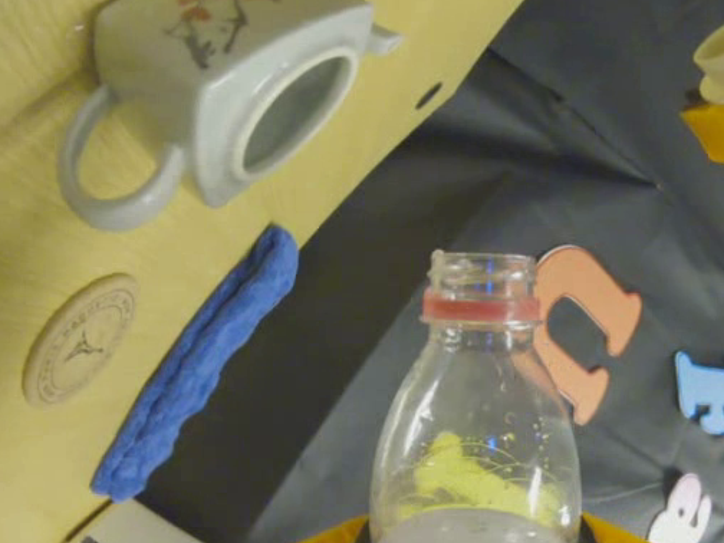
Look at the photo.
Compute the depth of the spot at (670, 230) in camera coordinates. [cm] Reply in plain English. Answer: The camera is 101.7 cm from the spot at (670, 230).
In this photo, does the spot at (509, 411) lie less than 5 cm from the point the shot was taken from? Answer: No.
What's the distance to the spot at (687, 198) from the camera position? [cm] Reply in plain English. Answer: Estimated at 91.2 cm.
